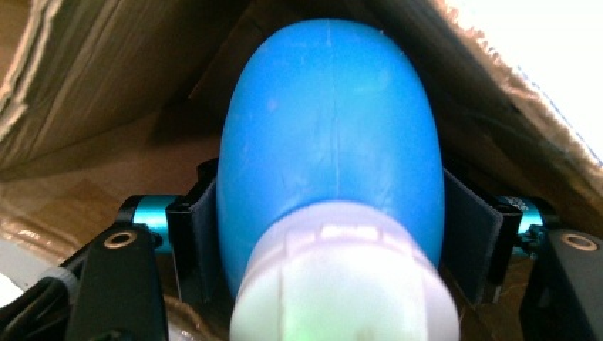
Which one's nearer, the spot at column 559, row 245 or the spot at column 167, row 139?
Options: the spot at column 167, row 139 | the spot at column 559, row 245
the spot at column 559, row 245
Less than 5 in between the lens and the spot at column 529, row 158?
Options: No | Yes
Yes
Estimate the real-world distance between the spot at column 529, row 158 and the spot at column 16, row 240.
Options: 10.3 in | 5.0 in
5.0 in
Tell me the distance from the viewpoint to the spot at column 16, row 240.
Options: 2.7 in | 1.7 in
2.7 in
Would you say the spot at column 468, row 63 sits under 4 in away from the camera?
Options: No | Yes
Yes
